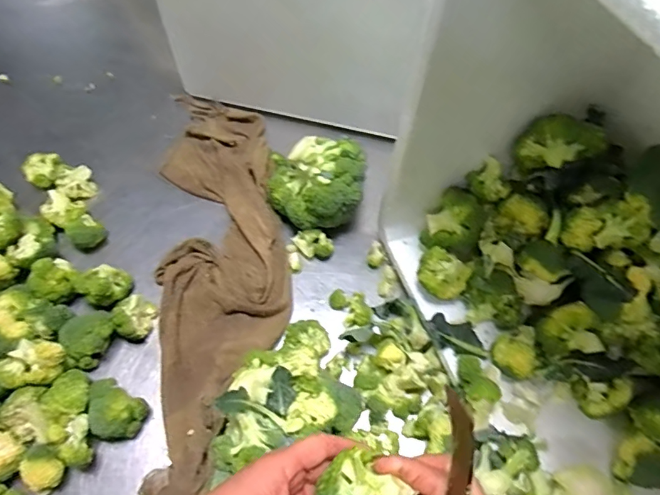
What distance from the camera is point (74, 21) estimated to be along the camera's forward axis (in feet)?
2.746

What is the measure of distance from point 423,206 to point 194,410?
33.7 cm

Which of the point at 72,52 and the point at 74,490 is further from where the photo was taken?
the point at 72,52

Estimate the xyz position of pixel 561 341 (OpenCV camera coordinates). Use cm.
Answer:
(23.2, 9.4, 47.8)

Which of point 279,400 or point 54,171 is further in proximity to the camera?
point 54,171

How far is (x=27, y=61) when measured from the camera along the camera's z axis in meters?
0.777

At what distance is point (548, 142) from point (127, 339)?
1.634 feet

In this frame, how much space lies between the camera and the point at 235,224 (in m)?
0.608

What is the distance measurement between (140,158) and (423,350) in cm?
47.2

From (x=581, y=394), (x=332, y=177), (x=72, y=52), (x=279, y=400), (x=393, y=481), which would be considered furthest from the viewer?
(x=72, y=52)

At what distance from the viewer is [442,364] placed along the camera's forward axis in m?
0.522

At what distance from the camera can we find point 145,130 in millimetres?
702

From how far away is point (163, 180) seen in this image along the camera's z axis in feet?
2.208

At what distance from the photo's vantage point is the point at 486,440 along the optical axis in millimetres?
464

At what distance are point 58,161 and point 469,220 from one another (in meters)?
0.531

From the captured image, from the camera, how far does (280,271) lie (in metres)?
0.582

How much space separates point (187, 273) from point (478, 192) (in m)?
0.353

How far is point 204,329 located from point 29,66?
565 millimetres

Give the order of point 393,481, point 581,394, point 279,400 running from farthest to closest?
point 581,394
point 279,400
point 393,481

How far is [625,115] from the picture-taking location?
495 millimetres

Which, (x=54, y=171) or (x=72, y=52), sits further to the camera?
(x=72, y=52)

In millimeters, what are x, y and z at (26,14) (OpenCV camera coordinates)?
(-521, -401, 819)

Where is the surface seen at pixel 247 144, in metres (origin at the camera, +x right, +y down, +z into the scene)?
(-0.119, -0.148, 0.684)
